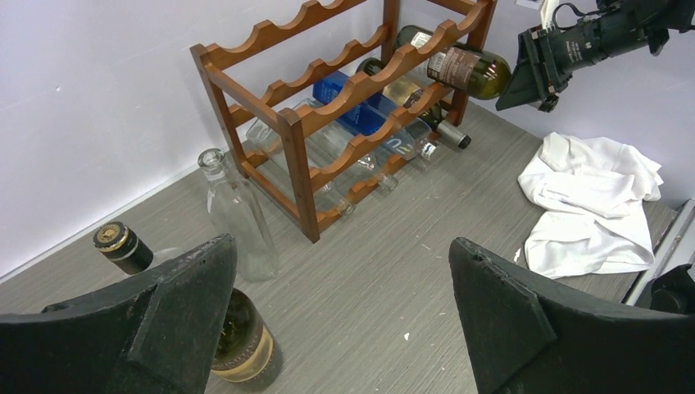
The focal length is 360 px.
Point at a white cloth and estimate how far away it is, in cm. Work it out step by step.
Pixel: (589, 178)
Edges: (541, 206), (660, 197)
Apparent span = sqrt((660 - 541)**2 + (206 - 197)**2) = 119 px
Actual span ~ 21.7 cm
Distance = focal length * actual span / apparent span = 360 * 21.7 / 119 = 65.6 cm
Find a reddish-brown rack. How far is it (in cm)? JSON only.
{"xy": [297, 123], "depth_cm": 40.3}
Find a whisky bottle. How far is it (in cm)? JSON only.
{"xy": [402, 90], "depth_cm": 73.2}
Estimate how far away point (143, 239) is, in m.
0.620
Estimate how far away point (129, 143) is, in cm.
61.9
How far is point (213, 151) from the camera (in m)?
0.388
